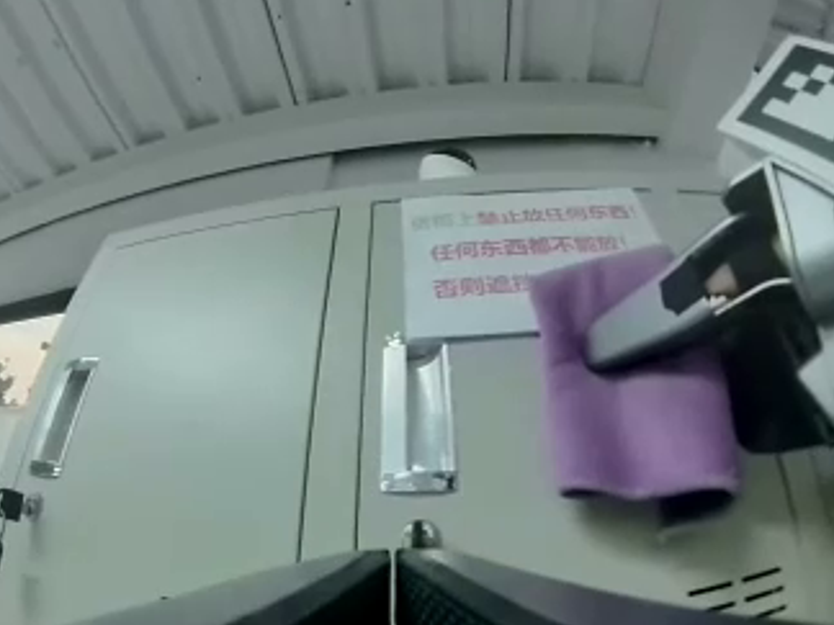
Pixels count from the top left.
The chrome handle at (415, 415) width?
around 41 mm
Find the distance between the cloth at (637, 376) and the chrome handle at (415, 415).
around 123 mm
What does the chrome handle at (415, 415) measure lengthwise?
around 88 mm
Which has the lower depth value, the chrome handle at (415, 415) or the cloth at (637, 376)?
the cloth
